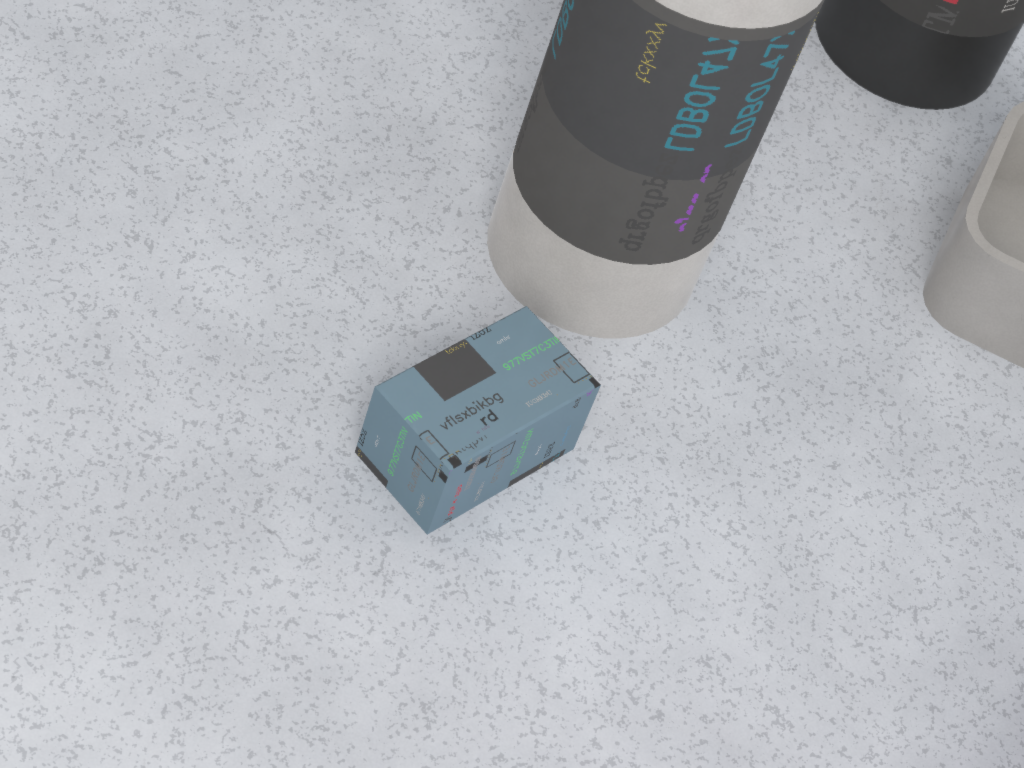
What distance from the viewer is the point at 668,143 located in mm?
754

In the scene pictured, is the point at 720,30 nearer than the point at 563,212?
Yes

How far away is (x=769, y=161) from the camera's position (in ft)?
2.961

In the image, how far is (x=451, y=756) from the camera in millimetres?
718

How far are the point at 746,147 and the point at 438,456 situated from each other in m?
0.142

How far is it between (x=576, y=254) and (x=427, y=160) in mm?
88

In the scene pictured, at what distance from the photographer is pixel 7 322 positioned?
77.7 centimetres

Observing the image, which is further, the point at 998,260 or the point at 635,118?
the point at 998,260

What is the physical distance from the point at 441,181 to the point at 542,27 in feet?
0.312

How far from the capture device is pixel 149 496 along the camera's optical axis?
0.749 metres

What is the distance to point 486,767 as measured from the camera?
2.356 feet

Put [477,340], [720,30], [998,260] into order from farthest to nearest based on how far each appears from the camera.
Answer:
[998,260]
[477,340]
[720,30]

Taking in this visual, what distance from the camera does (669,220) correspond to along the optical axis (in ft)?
2.573

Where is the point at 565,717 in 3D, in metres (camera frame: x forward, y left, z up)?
(0.735, -0.016, -0.101)

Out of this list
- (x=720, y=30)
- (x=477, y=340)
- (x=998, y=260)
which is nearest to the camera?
(x=720, y=30)

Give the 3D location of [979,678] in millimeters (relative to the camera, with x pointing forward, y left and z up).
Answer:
(780, -151, -95)

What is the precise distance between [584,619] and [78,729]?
6.40 inches

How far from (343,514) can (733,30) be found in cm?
19.4

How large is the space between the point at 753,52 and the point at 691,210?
0.240 ft

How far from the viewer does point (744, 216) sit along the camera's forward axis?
88.2 cm

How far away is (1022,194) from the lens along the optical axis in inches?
36.17

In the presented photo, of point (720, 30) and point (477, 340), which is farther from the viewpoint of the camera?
point (477, 340)

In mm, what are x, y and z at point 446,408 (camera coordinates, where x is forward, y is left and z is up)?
(749, 20, -8)
